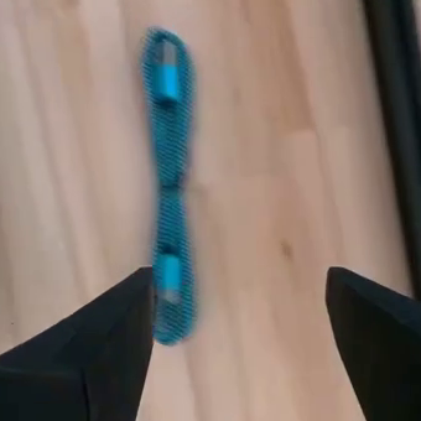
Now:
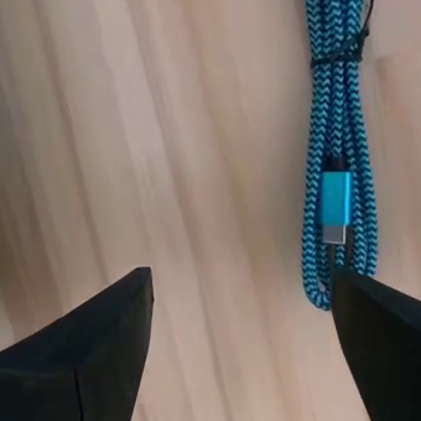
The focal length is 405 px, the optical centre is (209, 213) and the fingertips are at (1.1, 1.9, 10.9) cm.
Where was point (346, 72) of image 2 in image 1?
[178, 194]
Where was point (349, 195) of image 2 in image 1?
[180, 271]
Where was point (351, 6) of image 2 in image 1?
[181, 157]
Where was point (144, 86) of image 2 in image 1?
[52, 192]
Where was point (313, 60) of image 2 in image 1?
[161, 184]
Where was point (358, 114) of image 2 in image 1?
[186, 220]
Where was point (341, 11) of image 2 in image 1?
[176, 159]
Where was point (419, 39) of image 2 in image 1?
[223, 175]
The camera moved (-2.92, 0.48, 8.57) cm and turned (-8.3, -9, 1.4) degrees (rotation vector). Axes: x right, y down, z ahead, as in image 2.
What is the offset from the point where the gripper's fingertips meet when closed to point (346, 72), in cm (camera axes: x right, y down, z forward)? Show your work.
Match in image 1: (178, 194)
Lens distortion: small
Without the rotation = (178, 194) rotated by (8.3, 9, -1.4) degrees = (241, 134)
Disparity in x = 241 - 346 = -105 px
Pixels from centre = 241 - 209 = 32 px
Depth = (focal length · move right - pixels from centre · move ahead) / disparity = (405 · (-2.92) - 32 · 8.57) / (-105) = (-1182.6 - 274.24) / (-105) = -1456.84 / (-105) = 13.9 cm
Right of the camera = (x - centre x) · depth / focal length = (346 - 209) · 13.9 / 405 = 4.7 cm
Down from the camera = (y - centre y) · depth / focal length = (72 - 213) · 13.9 / 405 = -4.8 cm
From the fingertips = (right, down, depth) - fingertips = (4.7, -4.8, 13.9) - (1.1, 1.9, 10.9) = (3.6, -6.7, 3.0) cm
Is that point where the fingertips would close? no
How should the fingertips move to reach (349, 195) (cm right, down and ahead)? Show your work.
Match in image 1: (180, 271)
Lens distortion: small
Without the rotation = (180, 271) rotated by (8.3, 9, -1.4) degrees = (245, 212)
Disparity in x = 245 - 349 = -104 px
Pixels from centre = 245 - 209 = 36 px
Depth = (focal length · move right - pixels from centre · move ahead) / disparity = (405 · (-2.92) - 36 · 8.57) / (-104) = (-1182.6 - 308.52) / (-104) = -1491.12 / (-104) = 14.3 cm
Right of the camera = (x - centre x) · depth / focal length = (349 - 209) · 14.3 / 405 = 4.9 cm
Down from the camera = (y - centre y) · depth / focal length = (195 - 213) · 14.3 / 405 = -0.6 cm
From the fingertips = (right, down, depth) - fingertips = (4.9, -0.6, 14.3) - (1.1, 1.9, 10.9) = (3.8, -2.5, 3.4) cm
Is that point where the fingertips would close? no
